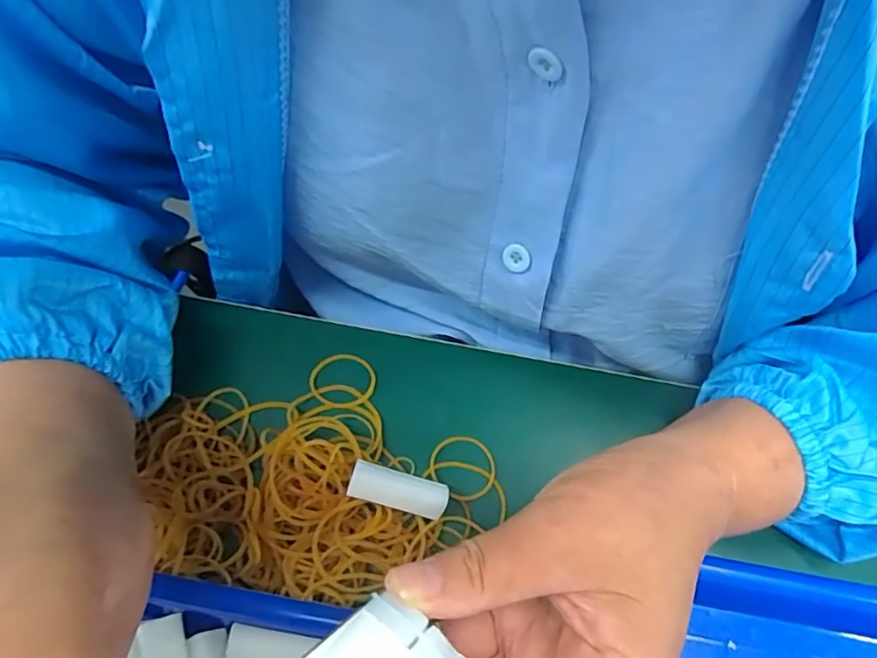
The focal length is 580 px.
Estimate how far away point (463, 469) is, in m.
0.289
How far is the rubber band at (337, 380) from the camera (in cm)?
30.2
